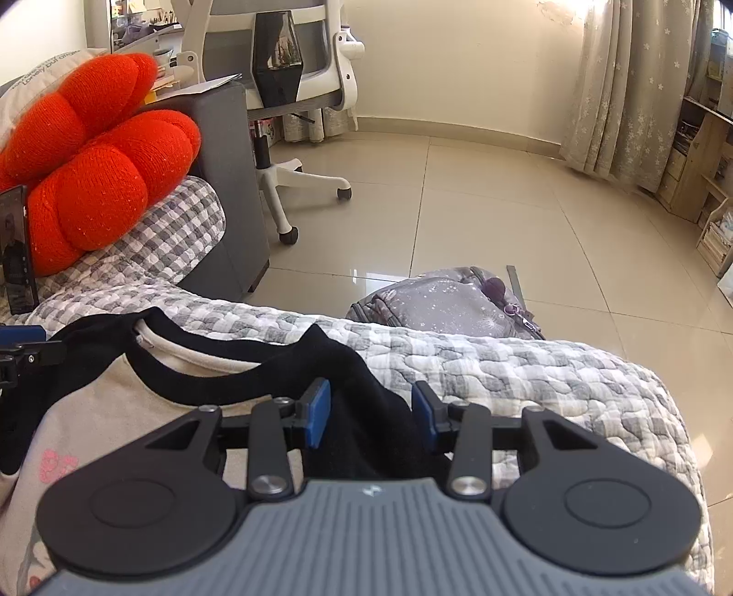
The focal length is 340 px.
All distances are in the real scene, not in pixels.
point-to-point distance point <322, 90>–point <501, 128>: 1.36 m.
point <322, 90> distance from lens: 0.78 m.
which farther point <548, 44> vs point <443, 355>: Point <548, 44>.
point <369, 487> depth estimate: 0.06 m.
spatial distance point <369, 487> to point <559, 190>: 1.69 m.
